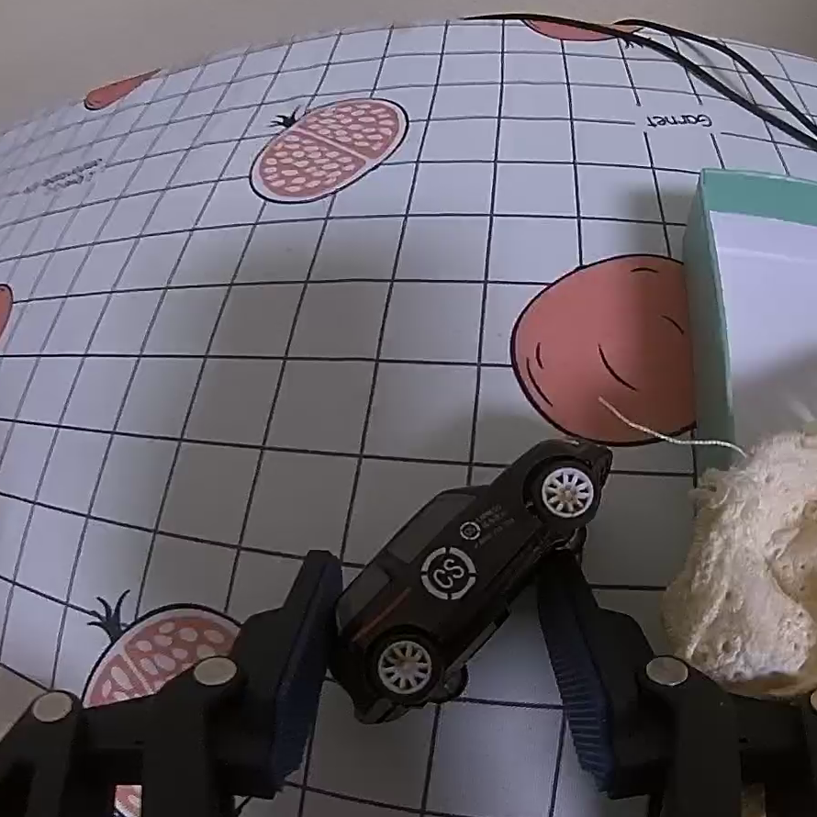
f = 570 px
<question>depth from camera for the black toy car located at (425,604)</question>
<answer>It's roughly 0.099 meters from the lens.</answer>
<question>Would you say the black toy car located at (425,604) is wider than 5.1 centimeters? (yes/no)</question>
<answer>no</answer>
